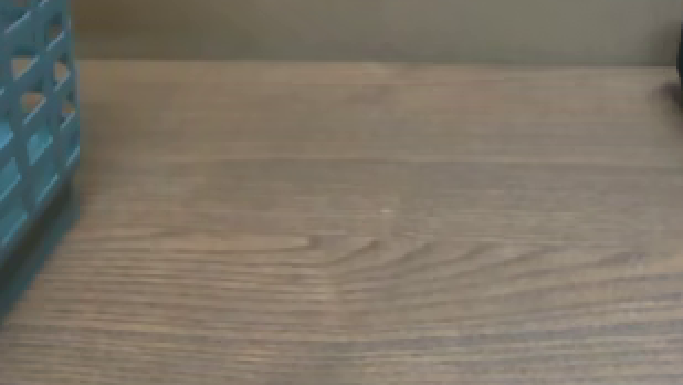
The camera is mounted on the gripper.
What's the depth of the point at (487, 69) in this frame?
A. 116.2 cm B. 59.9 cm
B
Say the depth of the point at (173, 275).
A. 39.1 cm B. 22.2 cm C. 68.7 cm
A
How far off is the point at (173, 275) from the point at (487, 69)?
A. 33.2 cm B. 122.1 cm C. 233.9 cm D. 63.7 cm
A
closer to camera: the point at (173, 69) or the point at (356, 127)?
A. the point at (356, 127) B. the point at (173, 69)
A
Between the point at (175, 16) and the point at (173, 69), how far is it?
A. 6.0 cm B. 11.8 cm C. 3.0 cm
A
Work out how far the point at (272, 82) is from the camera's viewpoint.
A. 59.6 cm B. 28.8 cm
A
